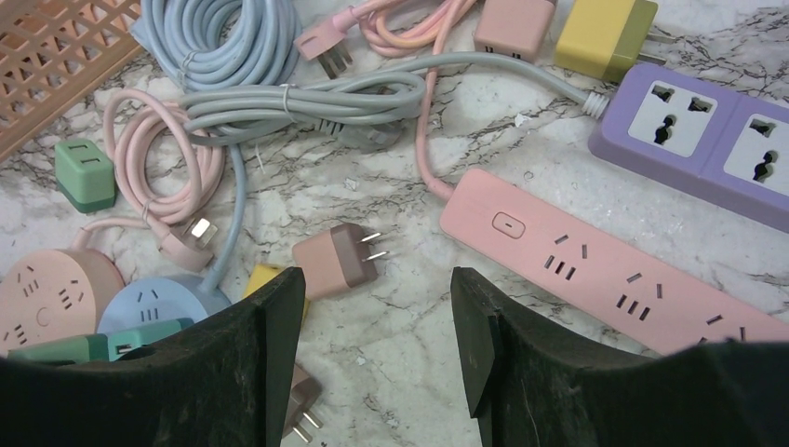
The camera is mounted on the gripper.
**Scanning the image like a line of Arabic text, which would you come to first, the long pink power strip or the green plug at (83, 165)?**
the long pink power strip

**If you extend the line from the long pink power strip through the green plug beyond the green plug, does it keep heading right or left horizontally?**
left

